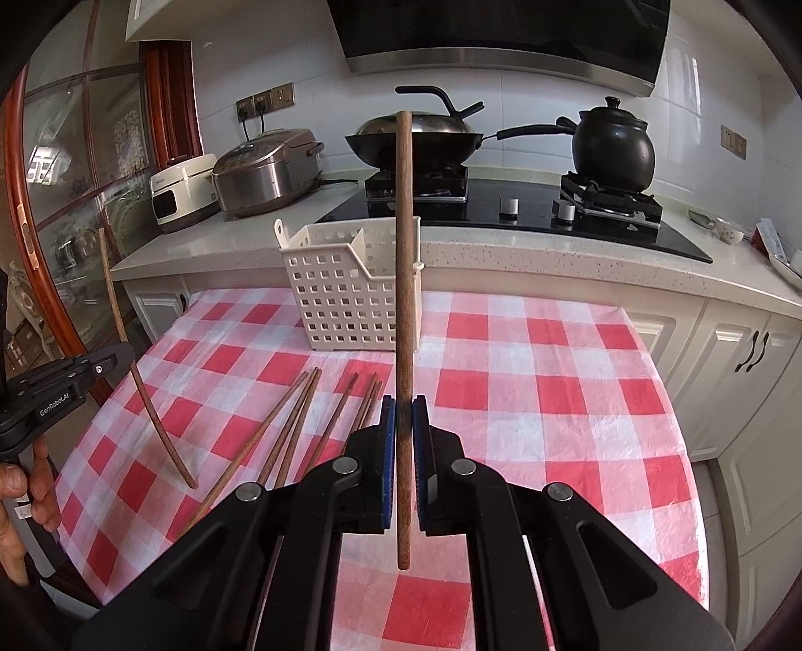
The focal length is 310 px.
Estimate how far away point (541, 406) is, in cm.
29.8
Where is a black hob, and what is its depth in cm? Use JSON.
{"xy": [485, 195], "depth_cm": 62.8}
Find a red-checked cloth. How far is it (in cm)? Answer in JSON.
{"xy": [547, 389], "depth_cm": 31.5}
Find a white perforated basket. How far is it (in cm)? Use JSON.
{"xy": [341, 265], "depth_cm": 31.5}
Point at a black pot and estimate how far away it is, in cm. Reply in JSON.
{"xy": [614, 150], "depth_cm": 44.9}
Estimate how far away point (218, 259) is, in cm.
51.3
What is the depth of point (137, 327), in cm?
94.3
